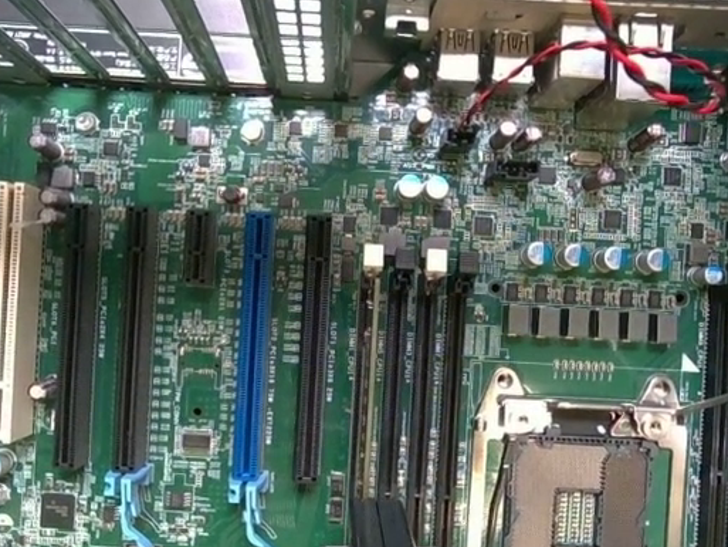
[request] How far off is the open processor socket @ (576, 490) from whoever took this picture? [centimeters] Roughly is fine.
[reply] Maybe 20 cm.
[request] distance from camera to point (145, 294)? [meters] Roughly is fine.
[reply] It's about 0.19 m away.
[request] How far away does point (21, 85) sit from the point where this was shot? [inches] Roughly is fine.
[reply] About 8 in.
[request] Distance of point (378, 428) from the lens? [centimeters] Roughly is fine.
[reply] 19 cm, roughly.
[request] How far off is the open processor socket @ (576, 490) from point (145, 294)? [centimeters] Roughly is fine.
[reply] Somewhere around 17 cm.
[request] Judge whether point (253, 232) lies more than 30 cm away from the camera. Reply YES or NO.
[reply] NO
